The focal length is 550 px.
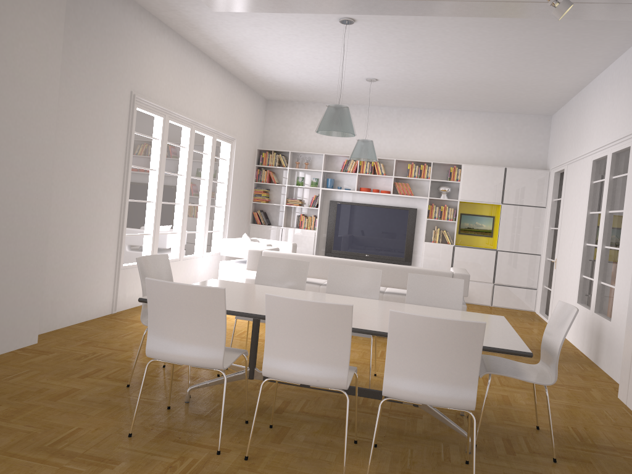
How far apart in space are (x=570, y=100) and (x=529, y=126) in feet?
4.54

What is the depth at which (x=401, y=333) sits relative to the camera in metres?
2.78

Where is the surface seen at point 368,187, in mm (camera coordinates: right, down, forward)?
(996, -730, 10450)

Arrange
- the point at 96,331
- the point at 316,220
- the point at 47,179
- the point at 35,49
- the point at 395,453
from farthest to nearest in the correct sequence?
1. the point at 316,220
2. the point at 96,331
3. the point at 47,179
4. the point at 35,49
5. the point at 395,453

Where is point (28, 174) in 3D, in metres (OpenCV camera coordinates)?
(-2.35, -0.41, 4.48)

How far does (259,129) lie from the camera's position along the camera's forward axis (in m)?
10.6

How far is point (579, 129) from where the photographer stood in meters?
7.84

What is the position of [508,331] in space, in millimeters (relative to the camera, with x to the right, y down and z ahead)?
(1273, 697, 3610)

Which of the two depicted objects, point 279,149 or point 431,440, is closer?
point 431,440

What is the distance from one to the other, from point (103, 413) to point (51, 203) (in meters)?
2.41

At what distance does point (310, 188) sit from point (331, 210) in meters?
0.62

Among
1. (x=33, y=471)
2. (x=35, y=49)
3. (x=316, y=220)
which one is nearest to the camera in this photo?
(x=33, y=471)

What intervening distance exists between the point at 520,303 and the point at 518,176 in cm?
224

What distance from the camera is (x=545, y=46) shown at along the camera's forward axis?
6.22 m

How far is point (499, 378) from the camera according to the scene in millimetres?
5116

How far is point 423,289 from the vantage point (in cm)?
472

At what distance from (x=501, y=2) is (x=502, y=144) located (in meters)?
5.65

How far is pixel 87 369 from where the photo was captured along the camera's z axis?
13.9ft

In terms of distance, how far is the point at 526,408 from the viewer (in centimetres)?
432

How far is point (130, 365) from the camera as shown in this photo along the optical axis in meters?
4.43

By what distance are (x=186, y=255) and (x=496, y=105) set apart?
577 cm

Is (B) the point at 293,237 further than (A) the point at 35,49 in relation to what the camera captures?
Yes

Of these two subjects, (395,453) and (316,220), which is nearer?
(395,453)
